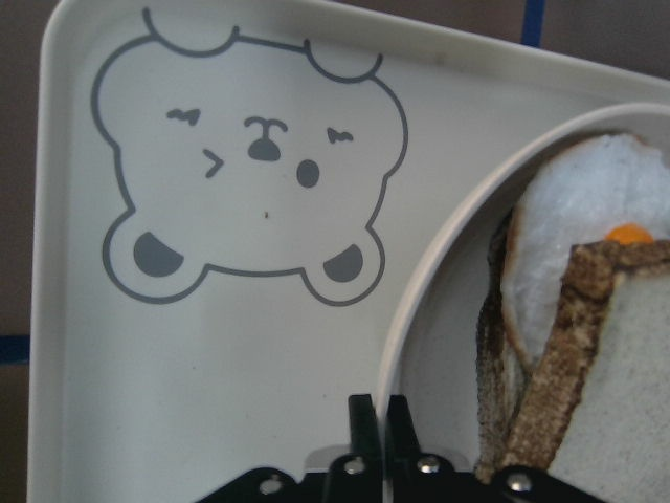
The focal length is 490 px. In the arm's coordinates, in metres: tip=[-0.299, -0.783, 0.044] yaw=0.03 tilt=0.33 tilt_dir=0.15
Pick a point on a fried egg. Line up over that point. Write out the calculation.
Fried egg: pixel (603, 189)
Where the gripper would land: (336, 387)
Error right in the image ≈ 0.086 m
Error up in the image ≈ 0.078 m
Image right, in the arm's axes = (cos(yaw), sin(yaw)) = (cos(0.03), sin(0.03)) = (1.000, 0.030)
Image up, in the arm's axes = (-sin(yaw), cos(yaw)) = (-0.030, 1.000)
Move = error right × image right + error up × image up = 0.086 × (1.000, 0.030) + 0.078 × (-0.030, 1.000) = (0.084, 0.081) m
Goal = tip + move = (-0.299, -0.783) + (0.084, 0.081) = (-0.215, -0.702) m
Length of the move = √(0.084² + 0.081²) = 0.117 m
Already lined up (within 0.02 m)? 0.117 ≥ 0.02, so no
